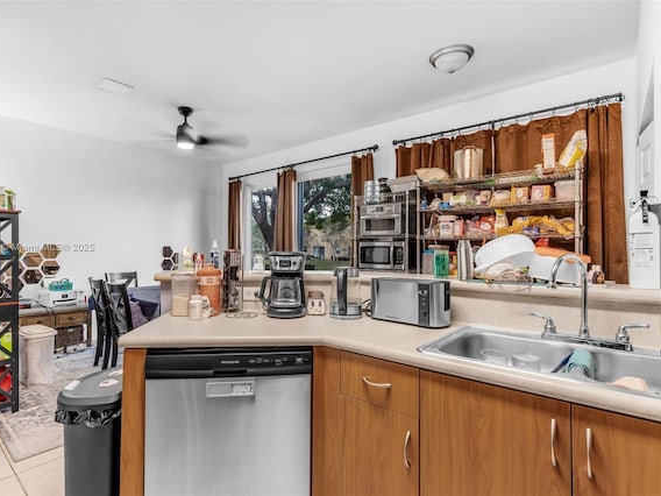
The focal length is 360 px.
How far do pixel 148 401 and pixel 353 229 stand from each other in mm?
2782

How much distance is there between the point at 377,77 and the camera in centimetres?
298

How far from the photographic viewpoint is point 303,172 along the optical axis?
495 cm

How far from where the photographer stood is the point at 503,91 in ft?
10.7

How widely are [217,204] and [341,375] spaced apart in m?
5.06

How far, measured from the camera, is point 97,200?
4.40m

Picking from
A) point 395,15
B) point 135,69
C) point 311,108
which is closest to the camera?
point 395,15

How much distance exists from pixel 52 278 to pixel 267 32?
12.2 ft

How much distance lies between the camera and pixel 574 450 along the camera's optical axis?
3.07 ft

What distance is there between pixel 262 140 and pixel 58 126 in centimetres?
234

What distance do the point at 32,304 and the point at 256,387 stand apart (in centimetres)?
376

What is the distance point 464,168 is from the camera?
3182 mm

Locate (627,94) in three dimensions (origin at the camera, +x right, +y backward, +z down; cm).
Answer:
(220, -272, -113)

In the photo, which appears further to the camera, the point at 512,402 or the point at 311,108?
the point at 311,108

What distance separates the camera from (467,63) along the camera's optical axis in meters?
2.77

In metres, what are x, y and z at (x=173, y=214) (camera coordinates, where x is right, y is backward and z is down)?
(-2.35, -5.24, -0.50)

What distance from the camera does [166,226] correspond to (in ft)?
16.9

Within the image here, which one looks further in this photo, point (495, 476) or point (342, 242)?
point (342, 242)

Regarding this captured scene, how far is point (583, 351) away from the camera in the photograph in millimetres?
1267

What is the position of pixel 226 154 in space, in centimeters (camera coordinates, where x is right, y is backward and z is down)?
(-157, -529, -141)

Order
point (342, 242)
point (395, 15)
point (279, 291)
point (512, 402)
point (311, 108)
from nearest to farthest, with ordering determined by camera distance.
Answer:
1. point (512, 402)
2. point (279, 291)
3. point (395, 15)
4. point (311, 108)
5. point (342, 242)

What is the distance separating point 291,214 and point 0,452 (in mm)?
3623

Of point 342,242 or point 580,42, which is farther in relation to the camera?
point 342,242
